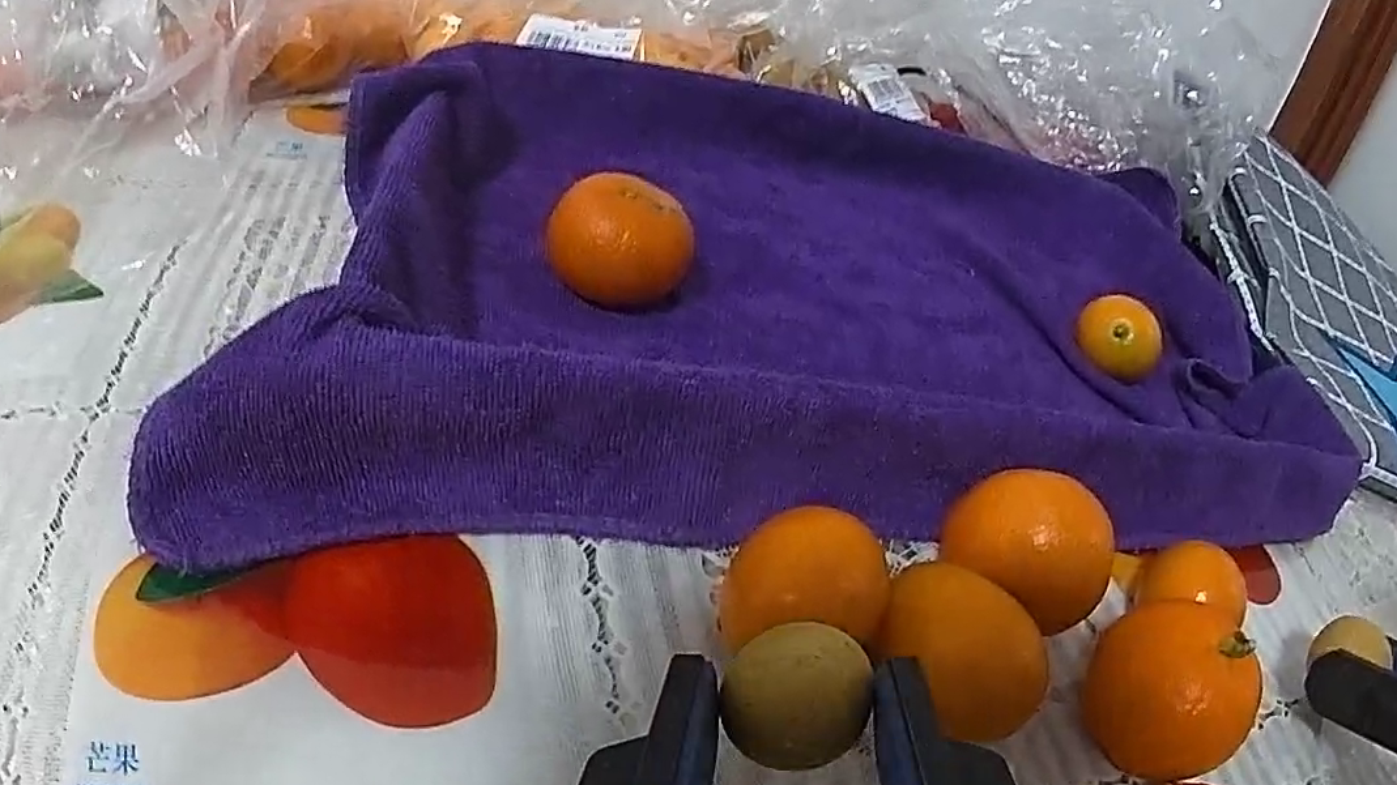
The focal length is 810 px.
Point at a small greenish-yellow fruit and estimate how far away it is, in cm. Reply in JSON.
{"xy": [795, 698], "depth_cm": 11.2}
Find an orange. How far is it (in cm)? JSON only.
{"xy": [1035, 533], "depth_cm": 16.5}
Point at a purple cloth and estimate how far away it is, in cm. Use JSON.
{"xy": [868, 338], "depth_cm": 25.3}
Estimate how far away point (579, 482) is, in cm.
16.2
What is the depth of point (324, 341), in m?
0.132
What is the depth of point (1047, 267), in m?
0.344
